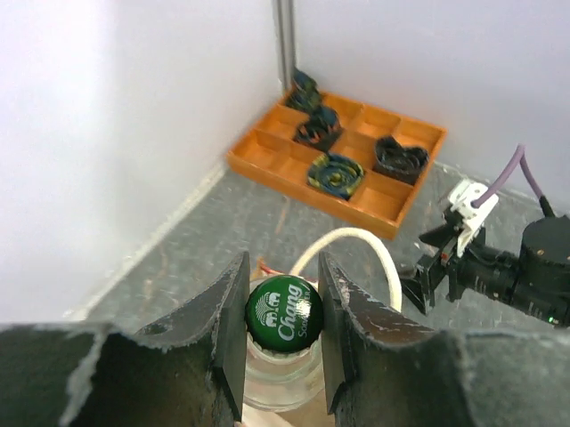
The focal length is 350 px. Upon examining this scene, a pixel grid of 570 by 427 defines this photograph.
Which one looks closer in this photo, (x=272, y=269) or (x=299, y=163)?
(x=272, y=269)

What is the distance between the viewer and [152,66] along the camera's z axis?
476mm

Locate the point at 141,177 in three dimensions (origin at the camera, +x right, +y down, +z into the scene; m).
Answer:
(-0.232, -0.055, 0.538)

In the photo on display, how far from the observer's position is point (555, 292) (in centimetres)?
32.6

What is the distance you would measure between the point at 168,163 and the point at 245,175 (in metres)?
0.16

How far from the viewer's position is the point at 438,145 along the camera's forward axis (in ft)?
2.14

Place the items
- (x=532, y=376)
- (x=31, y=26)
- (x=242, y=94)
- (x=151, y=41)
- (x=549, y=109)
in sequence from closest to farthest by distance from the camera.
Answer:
(x=532, y=376) → (x=31, y=26) → (x=151, y=41) → (x=549, y=109) → (x=242, y=94)

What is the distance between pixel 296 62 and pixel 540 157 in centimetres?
51.0

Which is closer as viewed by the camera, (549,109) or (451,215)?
(451,215)

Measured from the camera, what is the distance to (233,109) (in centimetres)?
66.6

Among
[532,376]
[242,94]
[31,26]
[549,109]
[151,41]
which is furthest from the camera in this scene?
[242,94]

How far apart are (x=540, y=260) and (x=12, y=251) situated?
1.883 ft

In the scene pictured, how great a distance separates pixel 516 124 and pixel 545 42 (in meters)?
0.14

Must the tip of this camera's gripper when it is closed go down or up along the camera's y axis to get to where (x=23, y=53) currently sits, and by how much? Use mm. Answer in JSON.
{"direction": "up", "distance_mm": 179}

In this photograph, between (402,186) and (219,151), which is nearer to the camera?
(402,186)

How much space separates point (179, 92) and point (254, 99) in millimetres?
207

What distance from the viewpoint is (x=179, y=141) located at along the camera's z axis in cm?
57.8

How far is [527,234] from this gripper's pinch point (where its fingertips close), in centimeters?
29.2

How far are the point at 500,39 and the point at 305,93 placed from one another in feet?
1.17

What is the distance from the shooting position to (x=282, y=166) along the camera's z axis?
693mm

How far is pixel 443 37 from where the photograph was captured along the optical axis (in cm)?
56.4

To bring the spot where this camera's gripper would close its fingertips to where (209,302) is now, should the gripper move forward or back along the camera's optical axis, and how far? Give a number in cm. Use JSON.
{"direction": "back", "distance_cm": 5.8}

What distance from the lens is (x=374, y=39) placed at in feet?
2.07

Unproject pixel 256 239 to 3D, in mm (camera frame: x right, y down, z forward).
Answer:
(-60, 47, 606)

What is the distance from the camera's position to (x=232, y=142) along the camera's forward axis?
708mm

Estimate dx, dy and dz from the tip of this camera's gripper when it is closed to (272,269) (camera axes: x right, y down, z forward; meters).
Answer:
(-0.028, 0.073, 0.422)

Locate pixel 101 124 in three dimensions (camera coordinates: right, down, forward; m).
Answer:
(-0.245, -0.114, 0.446)
